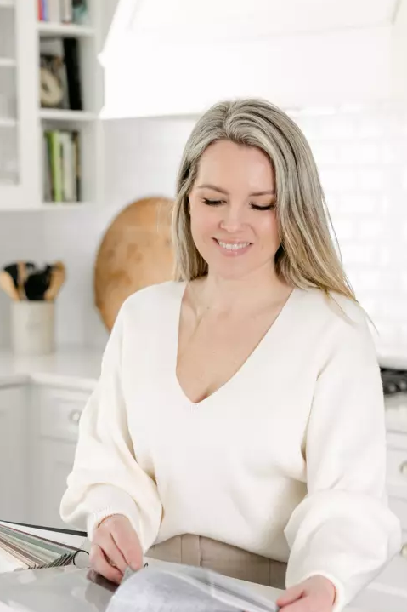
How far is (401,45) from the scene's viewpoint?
2.87 metres

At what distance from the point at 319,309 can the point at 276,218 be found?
0.16 metres

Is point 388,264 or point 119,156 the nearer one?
point 388,264

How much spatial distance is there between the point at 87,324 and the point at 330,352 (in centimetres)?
288

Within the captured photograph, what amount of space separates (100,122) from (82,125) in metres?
0.07

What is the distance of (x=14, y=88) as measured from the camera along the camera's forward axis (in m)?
4.03

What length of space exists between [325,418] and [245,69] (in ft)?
5.31

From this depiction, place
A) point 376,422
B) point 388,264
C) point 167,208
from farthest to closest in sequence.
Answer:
point 388,264 → point 167,208 → point 376,422

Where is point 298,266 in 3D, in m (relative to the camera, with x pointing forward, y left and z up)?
(1.83, -0.15, 0.06)

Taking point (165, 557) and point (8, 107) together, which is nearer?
point (165, 557)

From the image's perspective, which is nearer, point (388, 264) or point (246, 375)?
point (246, 375)

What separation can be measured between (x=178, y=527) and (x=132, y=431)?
174mm

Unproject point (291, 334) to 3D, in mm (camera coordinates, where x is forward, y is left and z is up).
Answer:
(1787, -137, -45)

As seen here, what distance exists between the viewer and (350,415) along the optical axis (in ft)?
5.55

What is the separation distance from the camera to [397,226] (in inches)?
144

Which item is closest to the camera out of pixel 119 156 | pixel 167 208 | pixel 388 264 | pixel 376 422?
pixel 376 422

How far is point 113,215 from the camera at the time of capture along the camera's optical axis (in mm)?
4422

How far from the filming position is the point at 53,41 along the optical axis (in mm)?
4265

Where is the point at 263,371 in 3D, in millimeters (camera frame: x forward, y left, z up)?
(1771, -94, -102)

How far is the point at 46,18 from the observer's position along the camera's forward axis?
413cm

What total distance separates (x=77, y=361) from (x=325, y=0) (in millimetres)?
1685

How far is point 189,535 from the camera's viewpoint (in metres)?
1.80

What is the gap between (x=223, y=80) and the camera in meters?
3.16
